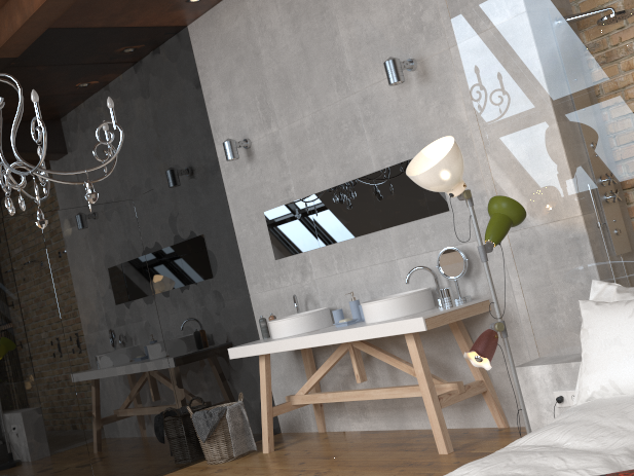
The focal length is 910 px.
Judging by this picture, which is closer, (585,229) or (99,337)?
(585,229)

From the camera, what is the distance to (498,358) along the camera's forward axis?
5.42m

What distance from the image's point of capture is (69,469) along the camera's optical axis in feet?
20.2

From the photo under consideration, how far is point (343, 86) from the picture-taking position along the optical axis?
607cm

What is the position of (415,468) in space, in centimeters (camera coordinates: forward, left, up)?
(496, -52, -123)

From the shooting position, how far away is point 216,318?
7059 millimetres

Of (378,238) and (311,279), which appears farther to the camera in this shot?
(311,279)

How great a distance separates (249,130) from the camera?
22.8 feet

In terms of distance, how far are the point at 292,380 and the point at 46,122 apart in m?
2.66

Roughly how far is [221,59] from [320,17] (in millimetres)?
1227

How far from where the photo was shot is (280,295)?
697cm

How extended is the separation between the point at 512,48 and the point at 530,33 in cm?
12

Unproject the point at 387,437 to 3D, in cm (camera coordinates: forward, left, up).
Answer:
(601, -46, -129)

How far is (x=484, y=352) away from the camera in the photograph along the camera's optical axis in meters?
3.96

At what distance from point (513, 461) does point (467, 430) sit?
2.82m

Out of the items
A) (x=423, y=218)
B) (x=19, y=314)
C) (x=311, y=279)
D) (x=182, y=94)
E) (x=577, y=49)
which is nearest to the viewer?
(x=577, y=49)

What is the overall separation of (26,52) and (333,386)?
3.28 m

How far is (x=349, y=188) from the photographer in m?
6.17

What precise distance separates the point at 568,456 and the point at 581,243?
5.02 feet

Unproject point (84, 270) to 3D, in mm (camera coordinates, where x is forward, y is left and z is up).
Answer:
(6460, 1654, -233)

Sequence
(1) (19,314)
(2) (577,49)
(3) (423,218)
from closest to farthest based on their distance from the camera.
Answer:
(2) (577,49) < (3) (423,218) < (1) (19,314)

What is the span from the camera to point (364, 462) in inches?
214

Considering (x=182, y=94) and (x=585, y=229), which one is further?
(x=182, y=94)
